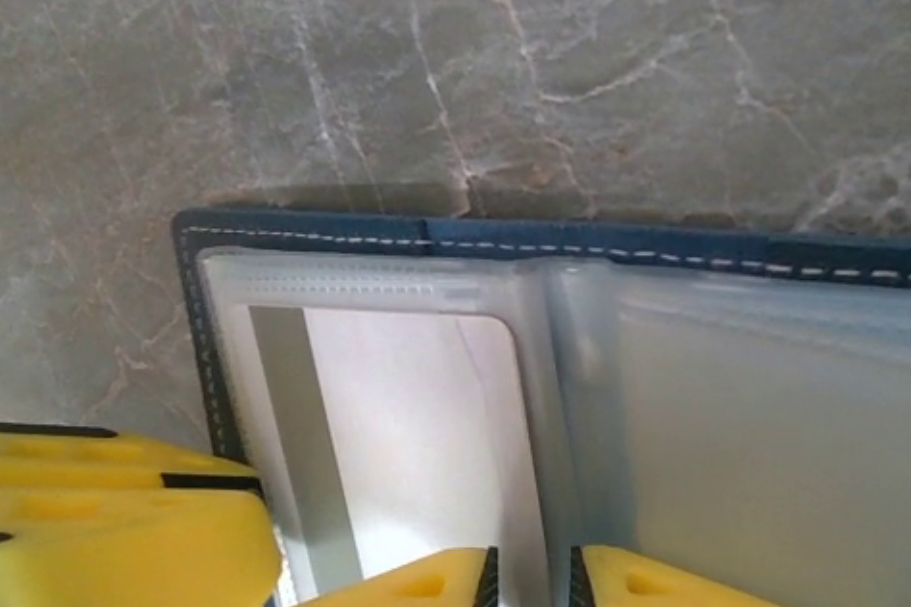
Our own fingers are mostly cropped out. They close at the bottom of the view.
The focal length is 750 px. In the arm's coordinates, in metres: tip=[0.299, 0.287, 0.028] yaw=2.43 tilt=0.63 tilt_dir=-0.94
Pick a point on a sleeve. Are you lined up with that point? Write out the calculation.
Sleeve: pixel (410, 419)
Spot straight below the gripper: (549, 566)
Gap right in the image: about -0.023 m
Gap up in the image: about 0.014 m
Image right, in the arm's axes = (cos(yaw), sin(yaw)) = (cos(2.43), sin(2.43)) = (-0.757, 0.653)
Image up, in the arm's axes = (-sin(yaw), cos(yaw)) = (-0.653, -0.757)
Move = gap right * image right + gap up * image up = -0.023 * (-0.757, 0.653) + 0.014 * (-0.653, -0.757) = (0.008, -0.026) m
Goal = tip + move = (0.299, 0.287) + (0.008, -0.026) = (0.307, 0.261) m
Length of the move = sqrt(0.008^2 + (-0.026)^2) = 0.027 m
Lined up (within 0.02 m)? 0.027 >= 0.02, so no
